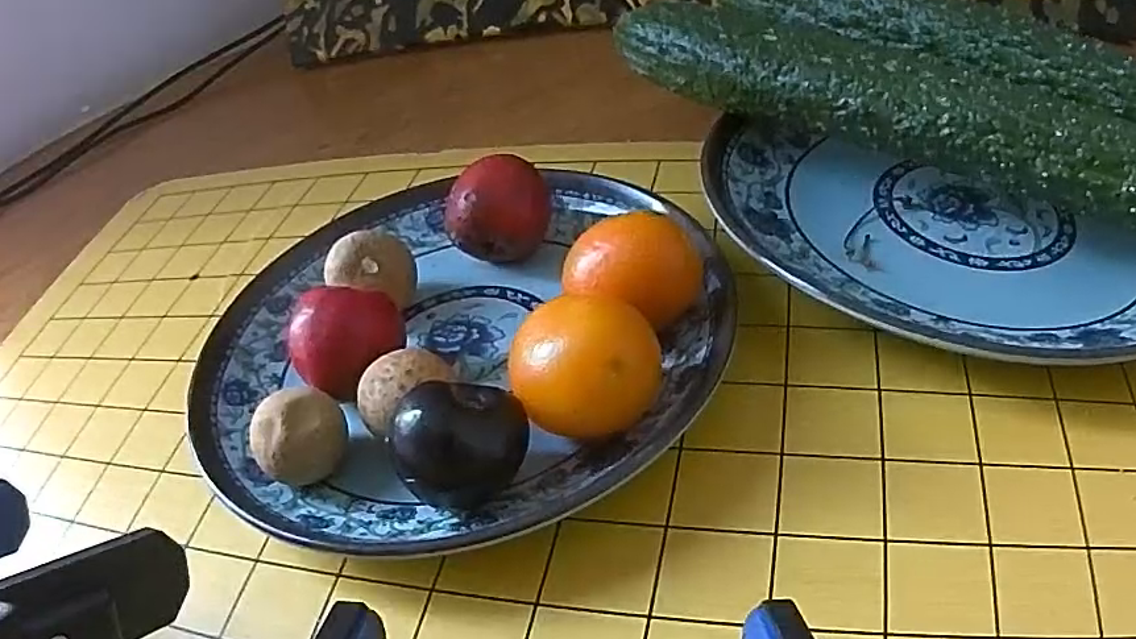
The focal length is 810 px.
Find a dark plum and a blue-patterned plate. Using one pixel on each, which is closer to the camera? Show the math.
Dark plum: at (459, 442), depth ≈ 16.0 cm
Blue-patterned plate: at (219, 442), depth ≈ 19.4 cm
Compare the depths: 16.0 < 19.4
Closer: dark plum
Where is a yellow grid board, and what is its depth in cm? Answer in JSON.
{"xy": [1029, 580], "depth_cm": 14.5}
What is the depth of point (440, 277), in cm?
24.2
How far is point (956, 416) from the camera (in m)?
0.179
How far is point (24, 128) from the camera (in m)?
0.458
